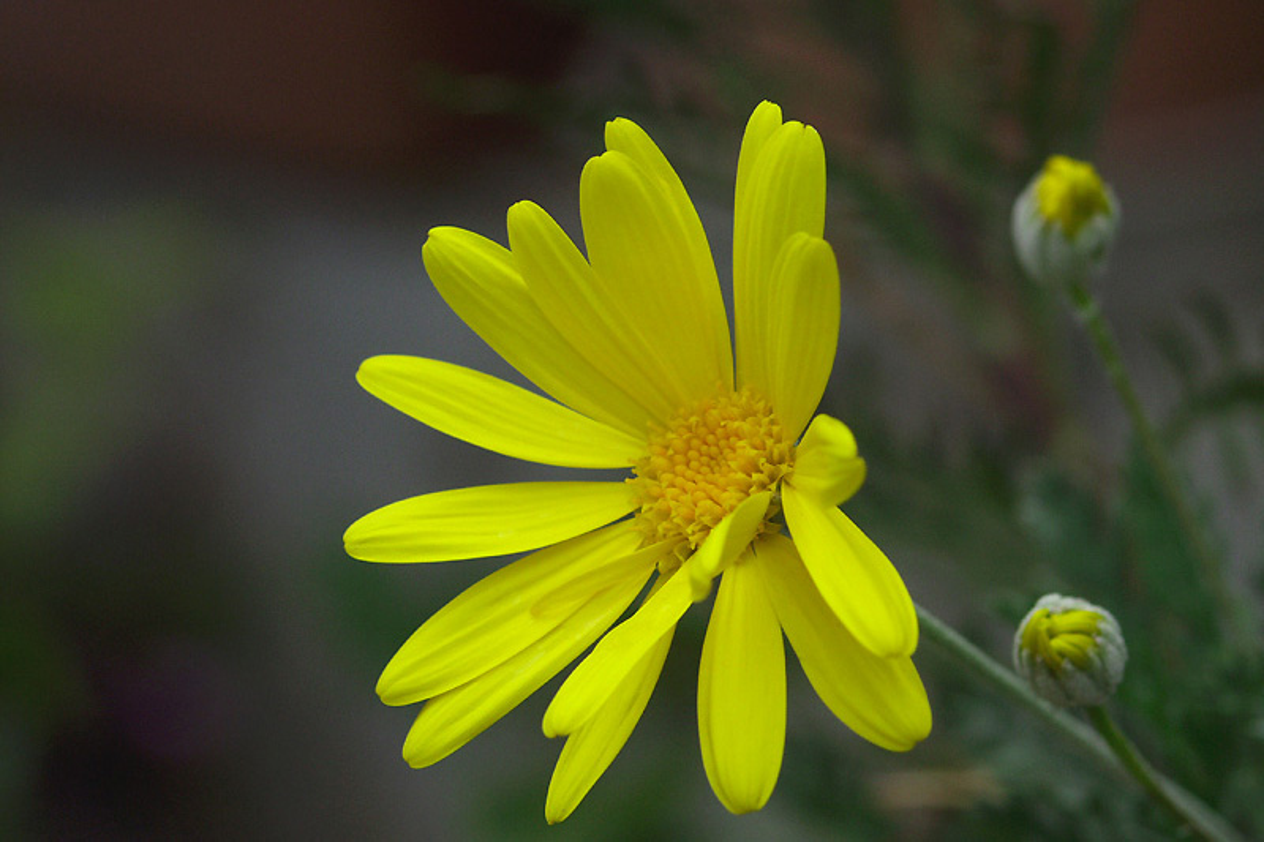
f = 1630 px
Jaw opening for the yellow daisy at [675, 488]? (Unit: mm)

Around 52 mm across.

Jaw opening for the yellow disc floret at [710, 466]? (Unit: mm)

Around 14 mm across.

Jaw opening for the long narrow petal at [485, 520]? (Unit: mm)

Around 6 mm across.

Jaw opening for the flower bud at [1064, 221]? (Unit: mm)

Around 8 mm across.

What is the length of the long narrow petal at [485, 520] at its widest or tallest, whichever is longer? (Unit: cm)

It comes to about 2.3 cm.

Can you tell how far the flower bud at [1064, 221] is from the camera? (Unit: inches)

Its depth is about 5.2 in.

